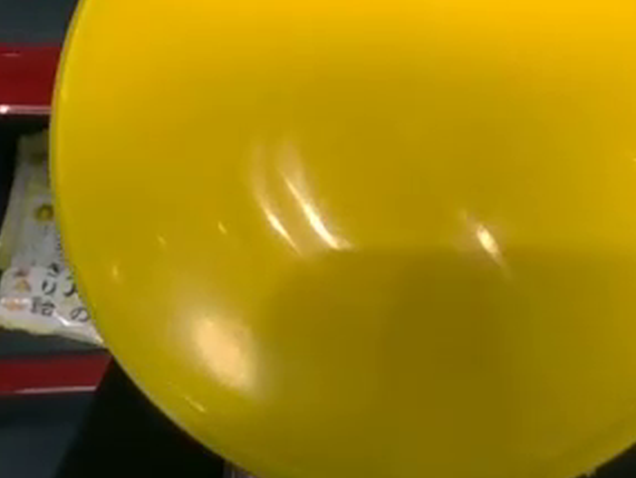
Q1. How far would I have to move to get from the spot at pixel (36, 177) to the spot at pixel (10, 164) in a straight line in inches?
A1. 2.5

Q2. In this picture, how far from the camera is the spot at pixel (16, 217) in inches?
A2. 30.9

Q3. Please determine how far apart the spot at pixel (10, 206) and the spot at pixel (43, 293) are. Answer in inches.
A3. 4.7

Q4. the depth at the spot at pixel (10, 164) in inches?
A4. 33.2

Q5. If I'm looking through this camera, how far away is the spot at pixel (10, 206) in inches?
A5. 31.2

